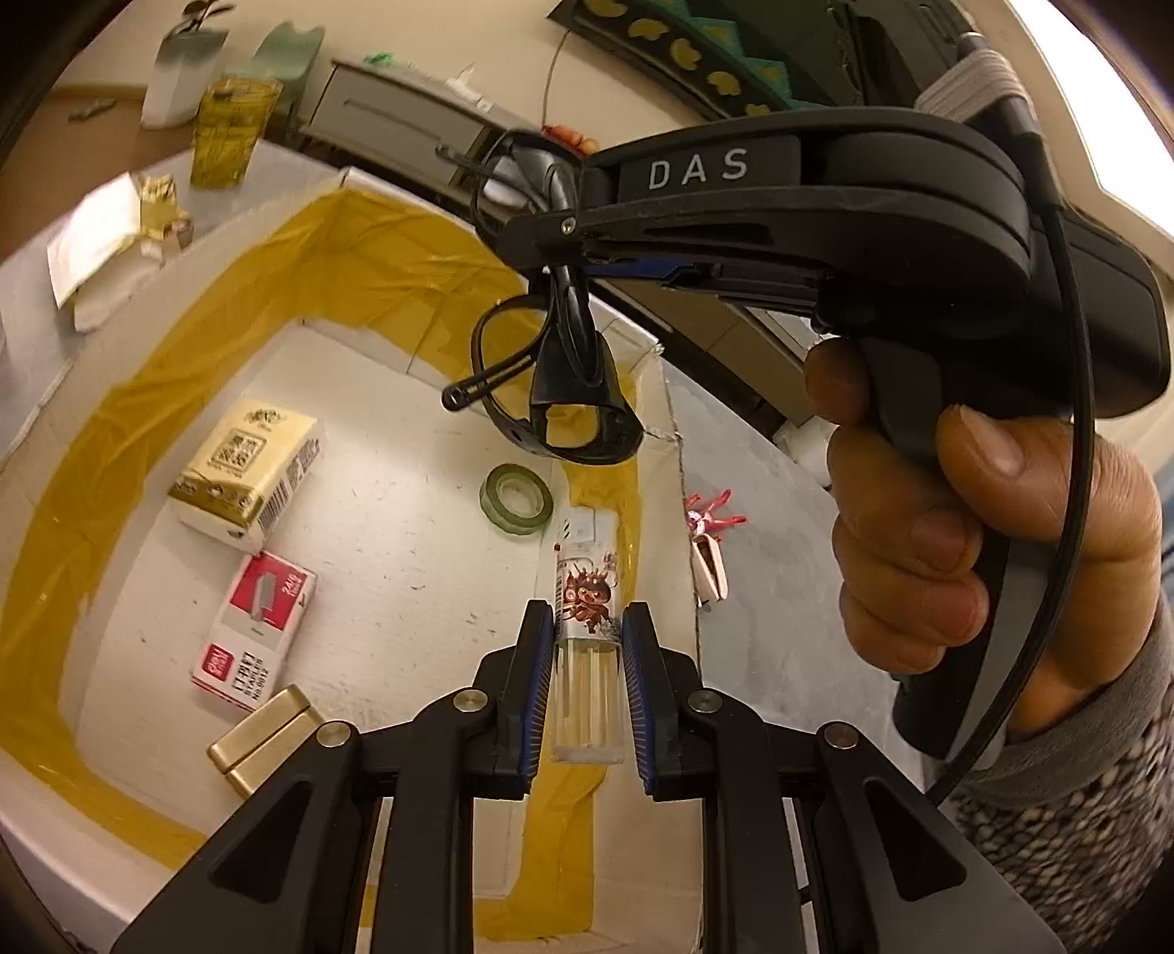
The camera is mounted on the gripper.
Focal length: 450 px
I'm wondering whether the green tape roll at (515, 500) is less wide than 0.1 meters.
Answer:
Yes
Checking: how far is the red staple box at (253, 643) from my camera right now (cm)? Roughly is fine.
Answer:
14 centimeters
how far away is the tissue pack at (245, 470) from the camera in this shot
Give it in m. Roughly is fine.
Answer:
0.16 meters
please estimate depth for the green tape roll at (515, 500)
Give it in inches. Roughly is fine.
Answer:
11 inches
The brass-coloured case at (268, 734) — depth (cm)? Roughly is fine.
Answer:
11 centimeters
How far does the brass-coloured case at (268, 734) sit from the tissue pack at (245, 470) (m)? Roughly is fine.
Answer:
0.11 meters
